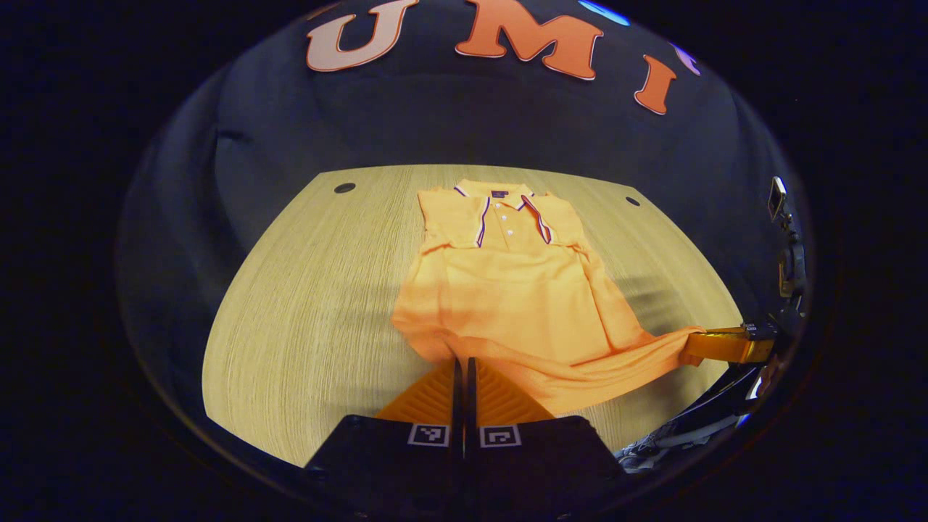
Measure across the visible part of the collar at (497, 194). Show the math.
True span ≈ 15.5 cm
Opposite edges: (457, 191), (528, 197)
Apparent span = √((528 - 457)² + (197 - 191)²) = 71 px
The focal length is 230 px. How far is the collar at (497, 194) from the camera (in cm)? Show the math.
Depth = focal length · true span / apparent span = 230 · 15.5 / 71 = 50.2 cm
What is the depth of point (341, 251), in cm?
34.2
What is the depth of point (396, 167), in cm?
60.4
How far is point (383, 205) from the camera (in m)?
0.448
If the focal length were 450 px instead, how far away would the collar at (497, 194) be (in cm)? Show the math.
Depth = focal length · true span / apparent span = 450 · 15.5 / 71 = 98.2 cm
